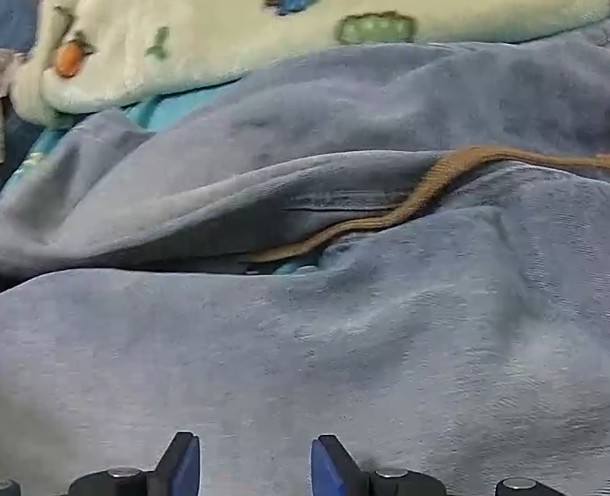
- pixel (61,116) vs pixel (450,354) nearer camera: pixel (450,354)
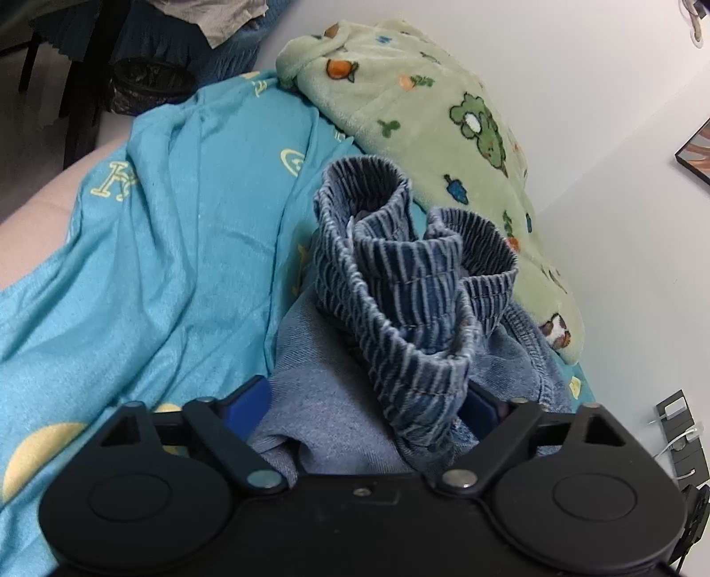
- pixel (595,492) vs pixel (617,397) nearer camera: pixel (595,492)
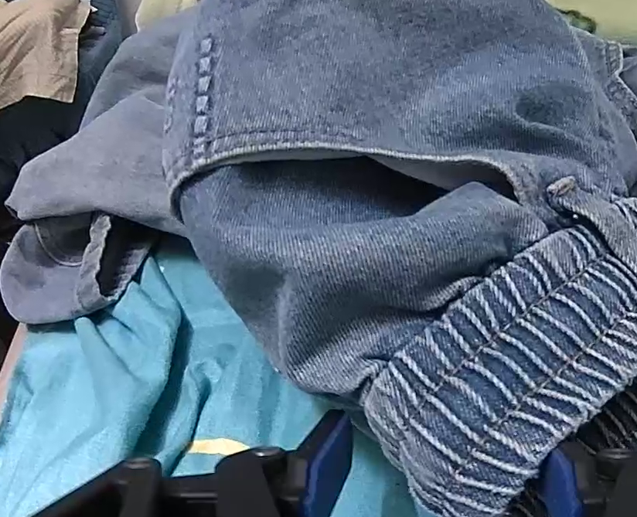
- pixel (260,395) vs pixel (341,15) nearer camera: pixel (341,15)
